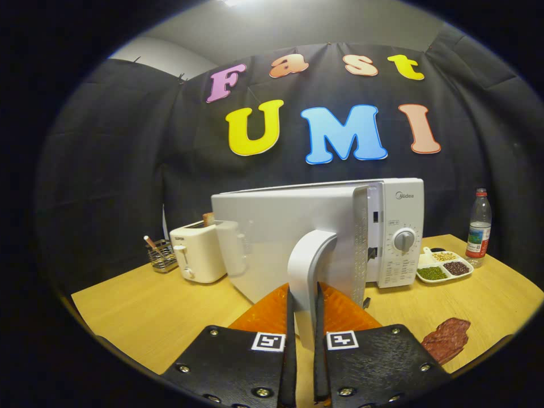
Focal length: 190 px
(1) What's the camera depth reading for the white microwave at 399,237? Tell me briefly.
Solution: Roughly 23.9 centimeters from the viewpoint.
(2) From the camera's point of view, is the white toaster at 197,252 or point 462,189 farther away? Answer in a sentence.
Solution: Point 462,189 is more distant.
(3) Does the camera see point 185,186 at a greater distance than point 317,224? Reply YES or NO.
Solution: YES.
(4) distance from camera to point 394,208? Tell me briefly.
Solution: Maybe 23.7 centimeters.
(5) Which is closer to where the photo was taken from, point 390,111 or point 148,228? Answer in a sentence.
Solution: The closer one is point 390,111.
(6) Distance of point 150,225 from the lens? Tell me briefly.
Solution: 81.2 centimeters, roughly.
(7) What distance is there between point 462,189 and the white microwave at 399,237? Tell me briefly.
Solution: Roughly 63.9 centimeters.
